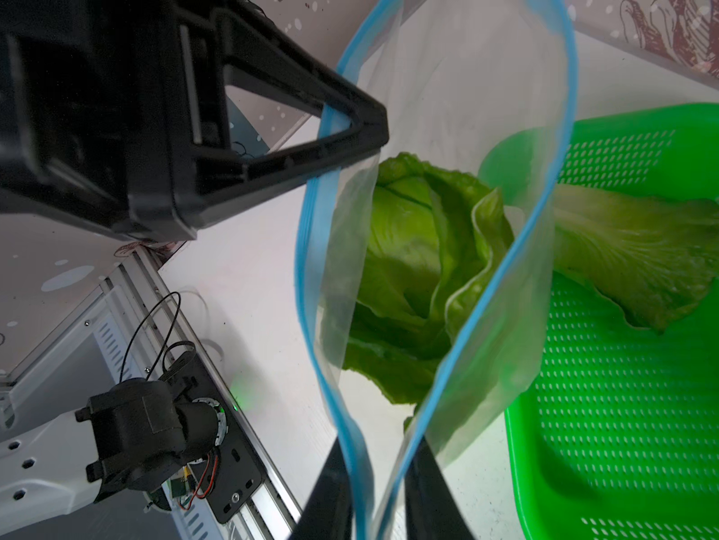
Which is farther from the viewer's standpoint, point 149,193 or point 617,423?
point 617,423

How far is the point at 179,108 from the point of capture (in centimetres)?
7.7

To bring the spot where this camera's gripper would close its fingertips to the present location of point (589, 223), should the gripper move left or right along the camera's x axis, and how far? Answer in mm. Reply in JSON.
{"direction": "right", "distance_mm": 208}

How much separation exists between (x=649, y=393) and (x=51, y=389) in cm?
80.5

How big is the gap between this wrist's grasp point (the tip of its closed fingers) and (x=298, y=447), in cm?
33.1

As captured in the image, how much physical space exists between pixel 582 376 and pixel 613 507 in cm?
11.0

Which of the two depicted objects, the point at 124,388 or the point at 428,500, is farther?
the point at 124,388

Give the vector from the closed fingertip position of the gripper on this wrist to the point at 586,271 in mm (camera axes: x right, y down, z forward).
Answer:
(210, -49, 180)

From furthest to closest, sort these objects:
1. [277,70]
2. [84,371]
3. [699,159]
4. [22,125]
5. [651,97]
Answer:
[84,371] → [651,97] → [699,159] → [277,70] → [22,125]

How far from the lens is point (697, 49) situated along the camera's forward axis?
1.255 feet

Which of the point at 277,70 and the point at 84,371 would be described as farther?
the point at 84,371

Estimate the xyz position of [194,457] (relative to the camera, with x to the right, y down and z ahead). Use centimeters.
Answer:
(-19.4, 20.7, 37.1)

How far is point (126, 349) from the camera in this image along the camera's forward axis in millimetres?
479

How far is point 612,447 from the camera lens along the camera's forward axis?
0.29 meters

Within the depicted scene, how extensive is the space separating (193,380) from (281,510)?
0.635ft

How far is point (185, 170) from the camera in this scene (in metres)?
0.08

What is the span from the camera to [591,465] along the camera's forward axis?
292 millimetres

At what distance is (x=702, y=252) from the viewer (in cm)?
22.0

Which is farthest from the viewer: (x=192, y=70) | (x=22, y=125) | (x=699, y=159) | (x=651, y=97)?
(x=651, y=97)

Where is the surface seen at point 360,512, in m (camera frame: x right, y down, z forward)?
(0.000, 0.054, 0.072)

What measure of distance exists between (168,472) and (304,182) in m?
0.34

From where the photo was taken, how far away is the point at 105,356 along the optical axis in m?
0.49

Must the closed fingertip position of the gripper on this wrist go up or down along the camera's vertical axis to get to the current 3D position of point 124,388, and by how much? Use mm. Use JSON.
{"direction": "down", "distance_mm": 56}

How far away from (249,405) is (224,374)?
2.30 inches

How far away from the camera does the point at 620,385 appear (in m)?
0.30

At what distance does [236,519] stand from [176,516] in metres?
0.08

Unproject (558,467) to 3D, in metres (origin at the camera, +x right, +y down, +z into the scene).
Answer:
(0.204, 0.187, 0.299)
